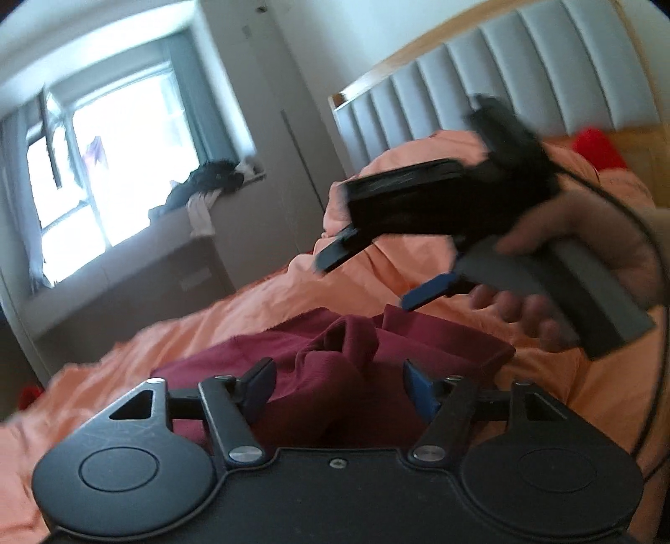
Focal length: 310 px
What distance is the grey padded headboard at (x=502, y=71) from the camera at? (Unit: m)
0.720
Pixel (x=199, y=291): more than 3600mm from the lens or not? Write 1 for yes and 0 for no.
0
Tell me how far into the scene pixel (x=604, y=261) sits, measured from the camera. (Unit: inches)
5.2
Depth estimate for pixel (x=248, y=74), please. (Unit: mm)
1709
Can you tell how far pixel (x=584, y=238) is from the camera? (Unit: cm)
13.9
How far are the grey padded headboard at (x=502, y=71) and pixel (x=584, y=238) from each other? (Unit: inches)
37.8
